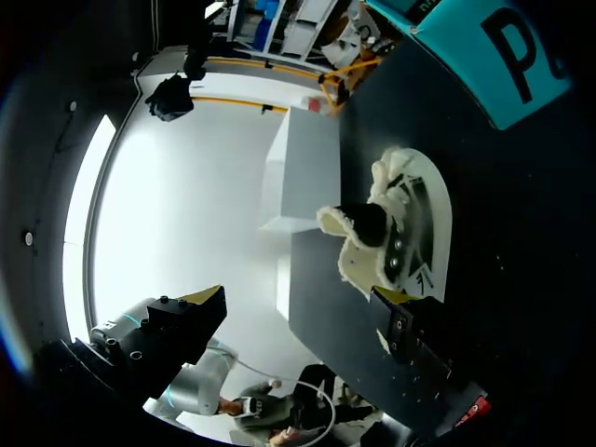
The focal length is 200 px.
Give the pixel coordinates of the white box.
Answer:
(307, 168)

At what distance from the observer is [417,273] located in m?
0.164

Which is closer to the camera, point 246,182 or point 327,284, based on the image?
point 327,284

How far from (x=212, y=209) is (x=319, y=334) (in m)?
1.388

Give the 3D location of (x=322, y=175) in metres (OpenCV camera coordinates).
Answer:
(0.055, -0.105, 0.446)

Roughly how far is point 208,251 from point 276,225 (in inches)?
45.79

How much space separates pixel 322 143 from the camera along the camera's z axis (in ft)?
1.503

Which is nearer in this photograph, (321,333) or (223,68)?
(321,333)

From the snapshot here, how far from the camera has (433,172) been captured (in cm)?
18.8

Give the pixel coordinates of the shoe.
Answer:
[399, 232]

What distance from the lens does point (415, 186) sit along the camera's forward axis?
0.187m

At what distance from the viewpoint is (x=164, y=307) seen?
62 millimetres

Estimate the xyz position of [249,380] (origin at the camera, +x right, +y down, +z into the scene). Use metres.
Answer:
(-0.449, 1.441, 1.301)

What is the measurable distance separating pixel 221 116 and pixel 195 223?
1.103 m

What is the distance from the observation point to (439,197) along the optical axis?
0.589 ft

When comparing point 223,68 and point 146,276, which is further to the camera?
point 223,68

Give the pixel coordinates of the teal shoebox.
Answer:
(484, 55)

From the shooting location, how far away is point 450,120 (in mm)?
172

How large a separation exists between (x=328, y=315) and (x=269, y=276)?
121.9cm

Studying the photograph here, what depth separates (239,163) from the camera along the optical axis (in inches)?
66.23
